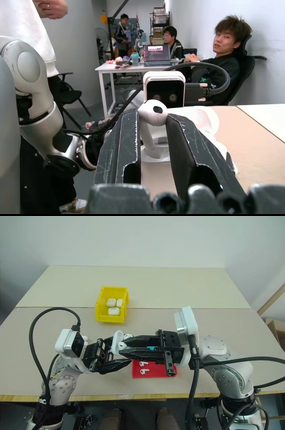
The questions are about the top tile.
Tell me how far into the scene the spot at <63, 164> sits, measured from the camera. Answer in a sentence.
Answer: The spot at <63, 164> lies at roughly 31.6 centimetres from the camera.
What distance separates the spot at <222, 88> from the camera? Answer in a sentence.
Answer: From the viewpoint of this photo, the spot at <222, 88> is 19.7 centimetres away.
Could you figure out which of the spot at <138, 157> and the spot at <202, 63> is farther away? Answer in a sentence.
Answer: When the spot at <138, 157> and the spot at <202, 63> are compared by camera distance, the farther is the spot at <202, 63>.
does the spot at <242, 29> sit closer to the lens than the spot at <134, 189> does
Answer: Nope.
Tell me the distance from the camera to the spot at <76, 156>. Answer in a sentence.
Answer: The estimated depth of the spot at <76, 156> from the camera is 31.9 centimetres.
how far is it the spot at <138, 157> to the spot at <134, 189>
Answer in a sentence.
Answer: From the spot at <138, 157> to the spot at <134, 189> it is 1.6 centimetres.
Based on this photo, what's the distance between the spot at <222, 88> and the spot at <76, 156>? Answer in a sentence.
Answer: The actual distance between the spot at <222, 88> and the spot at <76, 156> is close to 26.5 centimetres.
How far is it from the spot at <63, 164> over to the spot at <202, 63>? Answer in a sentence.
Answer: In the real scene, the spot at <63, 164> and the spot at <202, 63> are separated by 28.7 centimetres, point to point.
